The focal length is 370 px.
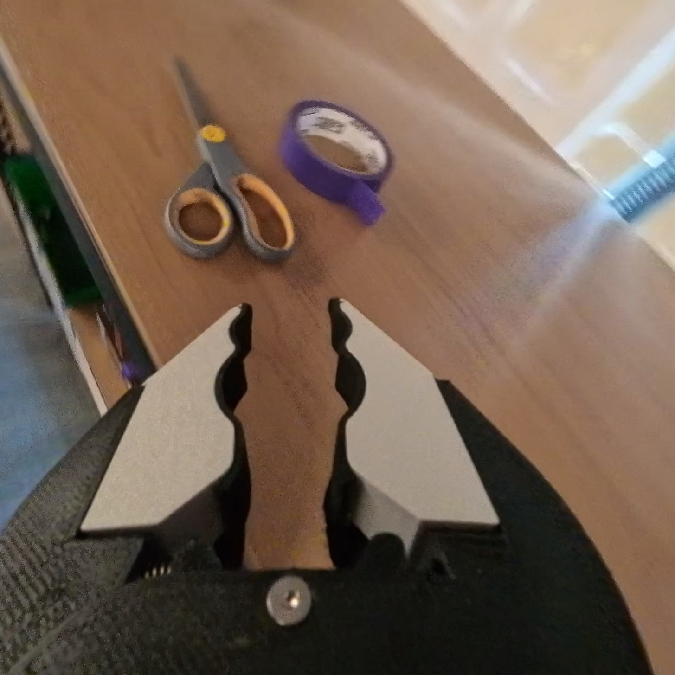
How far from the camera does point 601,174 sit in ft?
1.792

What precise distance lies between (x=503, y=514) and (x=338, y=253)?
0.235 meters

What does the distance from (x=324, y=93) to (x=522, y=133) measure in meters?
0.312

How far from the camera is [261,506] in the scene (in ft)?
0.570

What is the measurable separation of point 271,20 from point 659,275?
0.548 metres

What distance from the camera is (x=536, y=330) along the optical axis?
1.121 feet

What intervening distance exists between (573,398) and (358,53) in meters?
0.457

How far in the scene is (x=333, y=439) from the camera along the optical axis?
20.7cm

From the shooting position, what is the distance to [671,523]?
0.296 meters

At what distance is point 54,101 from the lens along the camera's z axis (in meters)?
0.234

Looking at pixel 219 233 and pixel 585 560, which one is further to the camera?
pixel 219 233

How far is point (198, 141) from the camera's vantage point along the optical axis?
26.2 centimetres

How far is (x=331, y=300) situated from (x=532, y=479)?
0.091 m

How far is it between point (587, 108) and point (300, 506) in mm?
620

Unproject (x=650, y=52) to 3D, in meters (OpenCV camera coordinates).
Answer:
(0.355, -0.328, 0.479)

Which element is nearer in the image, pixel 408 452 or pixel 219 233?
pixel 408 452

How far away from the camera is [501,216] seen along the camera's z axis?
16.34 inches

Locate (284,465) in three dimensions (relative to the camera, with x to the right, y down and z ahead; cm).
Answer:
(-2.8, 6.5, 18.8)

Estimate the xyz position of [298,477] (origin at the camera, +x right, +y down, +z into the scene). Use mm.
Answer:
(-21, 71, 188)

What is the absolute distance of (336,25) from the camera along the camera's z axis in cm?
48.4
